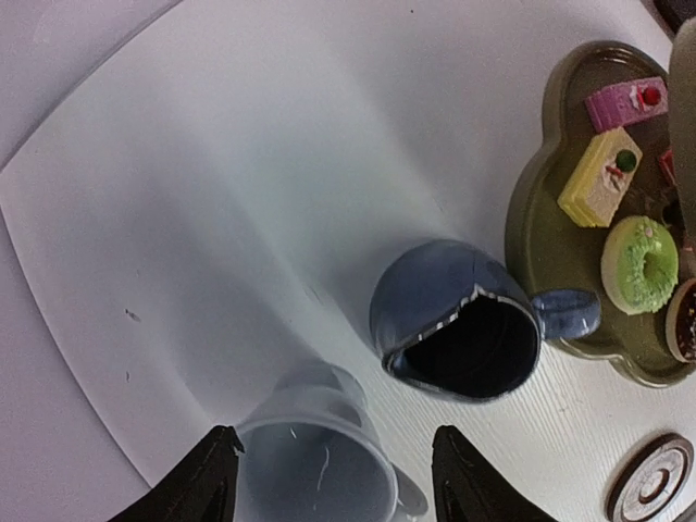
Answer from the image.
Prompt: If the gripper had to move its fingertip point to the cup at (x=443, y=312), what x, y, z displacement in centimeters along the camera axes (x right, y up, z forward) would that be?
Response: (4.4, 2.9, 5.6)

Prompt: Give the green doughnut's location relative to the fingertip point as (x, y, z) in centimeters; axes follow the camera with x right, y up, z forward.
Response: (20.0, 5.2, 9.4)

